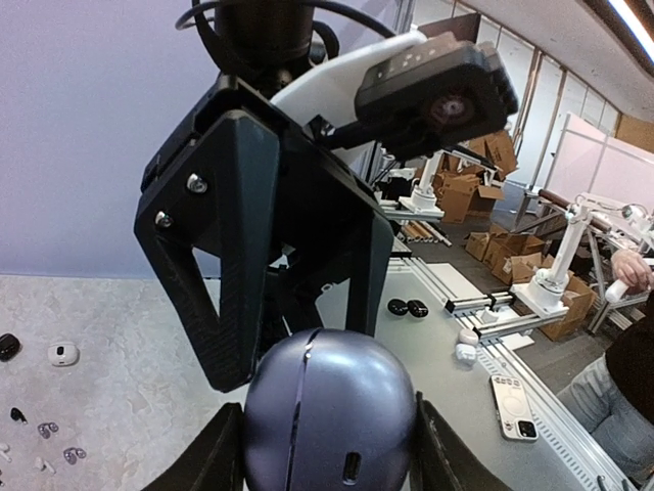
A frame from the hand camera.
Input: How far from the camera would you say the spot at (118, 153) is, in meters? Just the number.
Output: 0.615
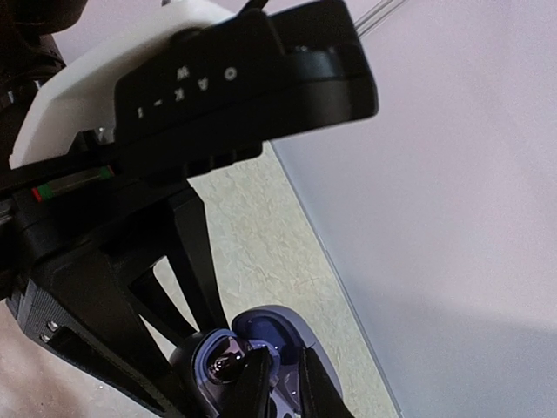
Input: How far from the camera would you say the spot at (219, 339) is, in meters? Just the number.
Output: 0.091
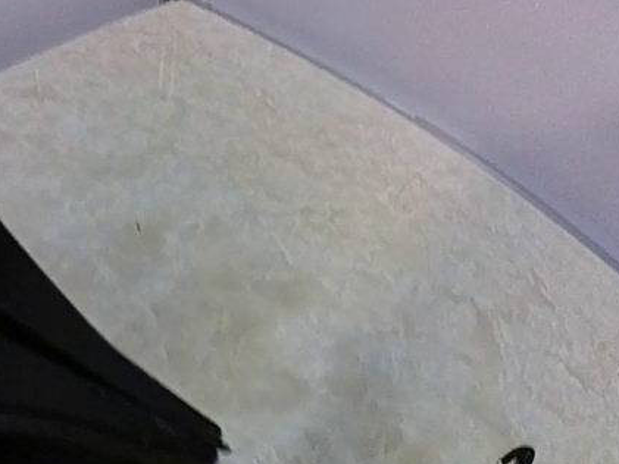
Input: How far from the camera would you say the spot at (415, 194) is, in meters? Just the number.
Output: 0.497
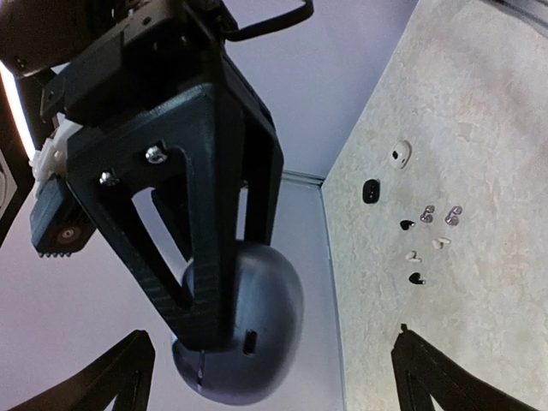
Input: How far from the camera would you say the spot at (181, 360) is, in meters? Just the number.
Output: 0.089
